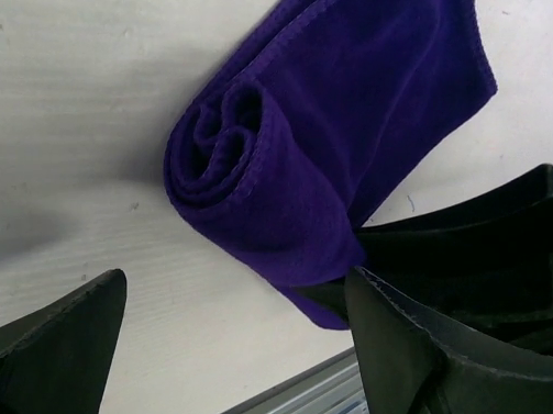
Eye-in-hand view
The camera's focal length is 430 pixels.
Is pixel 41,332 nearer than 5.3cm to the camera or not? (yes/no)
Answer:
no
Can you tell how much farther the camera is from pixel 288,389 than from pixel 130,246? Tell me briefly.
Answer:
Roughly 15cm.
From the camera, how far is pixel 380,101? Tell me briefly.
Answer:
22cm.
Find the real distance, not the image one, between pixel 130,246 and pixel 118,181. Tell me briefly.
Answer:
Best guess: 3cm.
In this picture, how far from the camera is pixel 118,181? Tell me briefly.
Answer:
That's 16cm.
